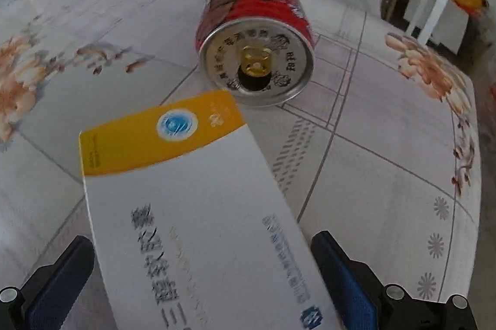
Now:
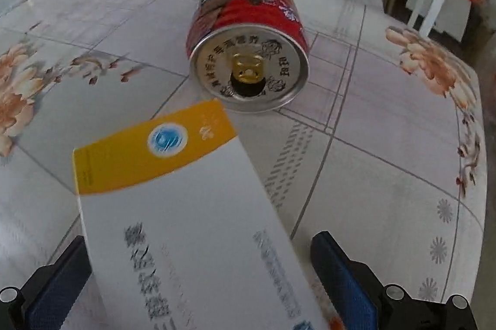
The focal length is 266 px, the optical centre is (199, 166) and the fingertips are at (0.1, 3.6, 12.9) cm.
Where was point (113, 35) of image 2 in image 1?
[118, 28]
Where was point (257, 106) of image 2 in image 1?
[262, 101]
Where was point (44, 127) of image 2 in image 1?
[46, 115]
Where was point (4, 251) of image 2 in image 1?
[0, 237]
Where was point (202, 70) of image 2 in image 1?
[211, 61]
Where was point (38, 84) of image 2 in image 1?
[41, 72]
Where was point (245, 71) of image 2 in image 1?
[253, 64]
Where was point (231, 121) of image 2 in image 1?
[240, 110]
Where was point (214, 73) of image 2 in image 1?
[222, 65]
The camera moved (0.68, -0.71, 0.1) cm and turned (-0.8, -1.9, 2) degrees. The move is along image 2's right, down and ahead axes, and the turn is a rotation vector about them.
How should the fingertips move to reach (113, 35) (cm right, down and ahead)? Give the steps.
In image 1: (118, 28)
Lens distortion: too large to triangulate
Estimated depth ≈ 20.3 cm
Right of the camera ≈ -7.5 cm
Down from the camera ≈ -11.5 cm
From the fingertips = (right, down, depth) - fingertips = (-7.5, -11.5, 20.3) - (0.1, 3.6, 12.9) = (-7.6, -15.1, 7.4) cm
Between the fingers? no
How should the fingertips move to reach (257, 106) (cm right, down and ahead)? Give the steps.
In image 1: (262, 101)
Lens distortion: small
Corrected for the turn = (262, 101) rotated by (0.8, 1.9, -2) degrees = (269, 94)
Shift in x = 269 - 257 = 12 px
Pixels from centre = 269 - 199 = 70 px
Depth = (focal length × move right - pixels from centre × move ahead) / shift = (266 × 0.68 - 70 × 0.1) / 12 = (180.88 - 7) / 12 = 173.88 / 12 = 14.5 cm
Right of the camera ≈ 3.3 cm
Down from the camera ≈ -3.4 cm
From the fingertips = (right, down, depth) - fingertips = (3.3, -3.4, 14.5) - (0.1, 3.6, 12.9) = (3.2, -7.0, 1.6) cm
Between the fingers? no
